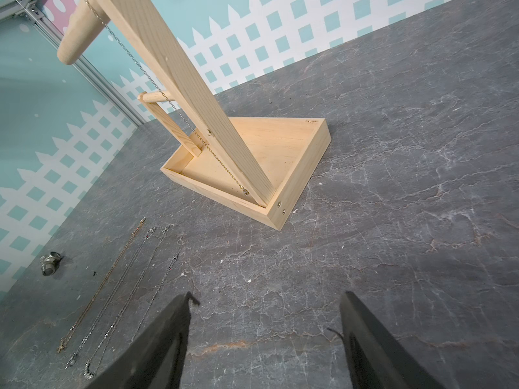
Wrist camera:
distance, fingertips to the jewelry display stand @ (x=248, y=161) (inches): 5.7
